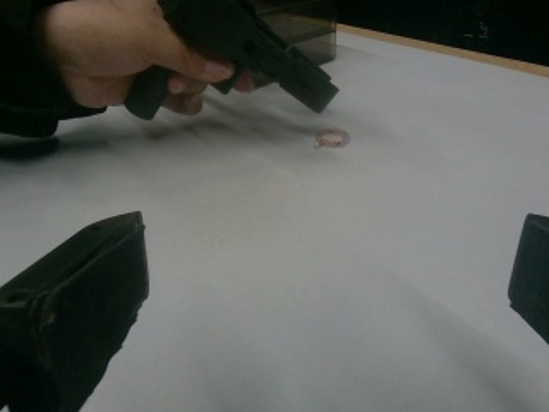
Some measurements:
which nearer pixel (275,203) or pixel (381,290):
Pixel (381,290)
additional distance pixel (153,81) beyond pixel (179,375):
11.6 cm
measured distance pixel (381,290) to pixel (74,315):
14.3 cm
